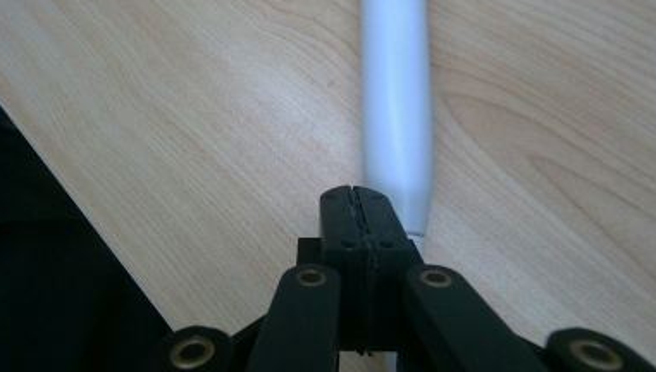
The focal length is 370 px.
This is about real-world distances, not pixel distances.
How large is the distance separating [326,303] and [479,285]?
0.08 metres

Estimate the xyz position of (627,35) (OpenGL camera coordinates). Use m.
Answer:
(0.115, 0.058, -0.147)

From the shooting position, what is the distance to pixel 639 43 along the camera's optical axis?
0.14 m

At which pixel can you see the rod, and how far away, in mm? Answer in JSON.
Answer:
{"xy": [396, 90], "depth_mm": 135}

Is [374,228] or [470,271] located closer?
[374,228]

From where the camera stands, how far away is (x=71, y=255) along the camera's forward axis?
0.15 meters

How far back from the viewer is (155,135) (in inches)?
6.28

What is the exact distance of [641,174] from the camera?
130 millimetres

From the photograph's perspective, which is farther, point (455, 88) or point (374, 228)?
point (455, 88)

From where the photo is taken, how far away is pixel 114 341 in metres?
0.14

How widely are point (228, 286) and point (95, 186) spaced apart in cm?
7.5

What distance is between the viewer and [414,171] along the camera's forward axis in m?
0.13

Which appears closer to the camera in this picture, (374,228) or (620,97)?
(374,228)

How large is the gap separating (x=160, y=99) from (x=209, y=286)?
0.285ft

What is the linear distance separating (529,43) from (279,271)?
0.13 meters

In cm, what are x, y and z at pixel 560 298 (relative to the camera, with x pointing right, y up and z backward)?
(7.5, -3.6, -12.1)

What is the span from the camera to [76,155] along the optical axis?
0.530 ft

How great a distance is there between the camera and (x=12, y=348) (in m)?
0.14
